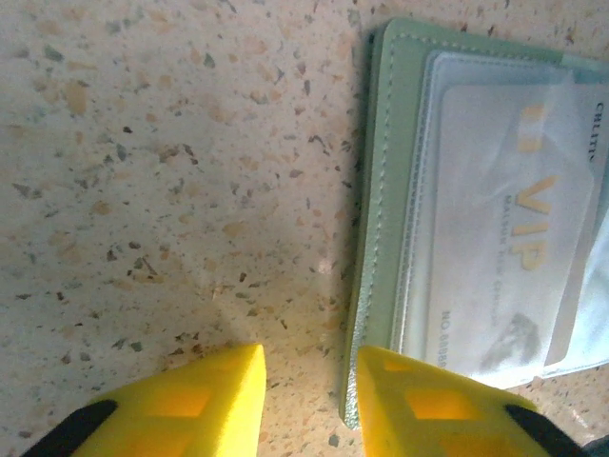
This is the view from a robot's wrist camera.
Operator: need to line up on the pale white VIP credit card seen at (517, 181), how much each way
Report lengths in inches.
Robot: 2 inches right, 2 inches up
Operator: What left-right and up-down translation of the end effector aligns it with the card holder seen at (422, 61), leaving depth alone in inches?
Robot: 1 inch right, 3 inches up
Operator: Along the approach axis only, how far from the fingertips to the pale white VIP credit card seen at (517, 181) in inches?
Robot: approx. 1 inch
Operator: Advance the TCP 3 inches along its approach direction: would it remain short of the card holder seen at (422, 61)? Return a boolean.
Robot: false
